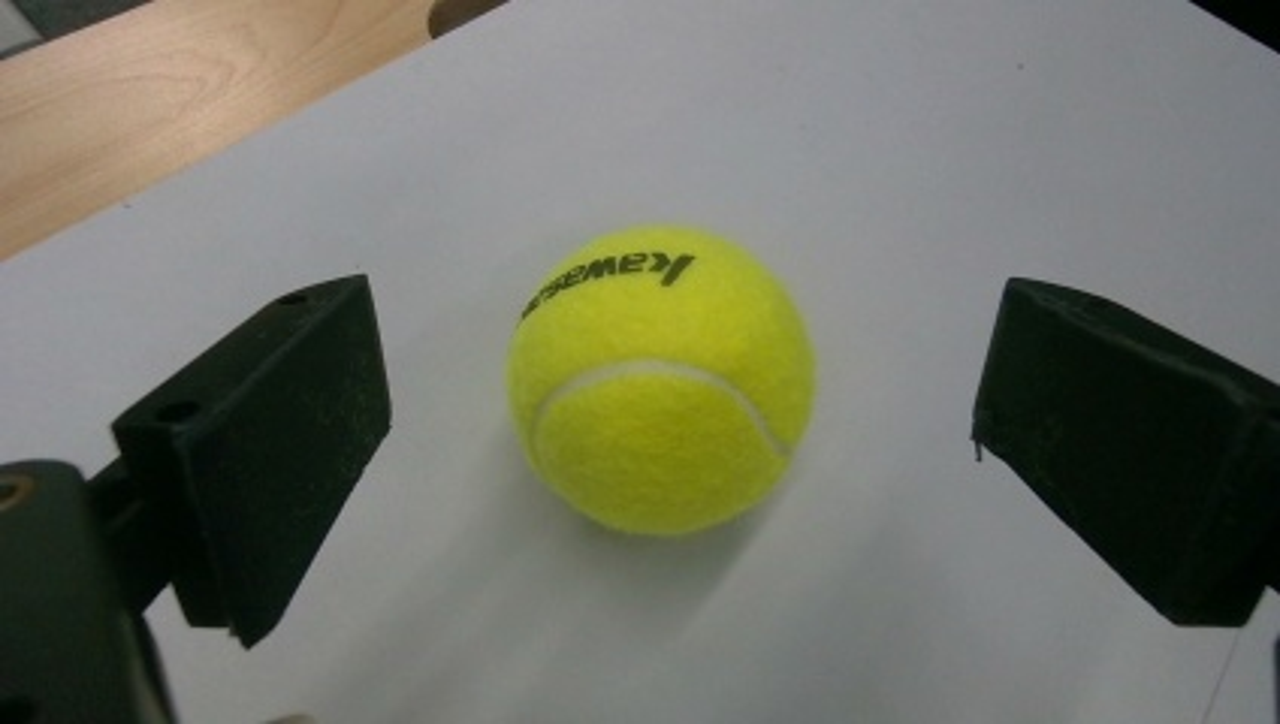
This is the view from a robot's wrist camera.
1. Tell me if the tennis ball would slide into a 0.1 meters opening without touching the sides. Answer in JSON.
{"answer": true}
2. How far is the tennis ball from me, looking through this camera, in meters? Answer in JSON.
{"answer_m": 0.115}
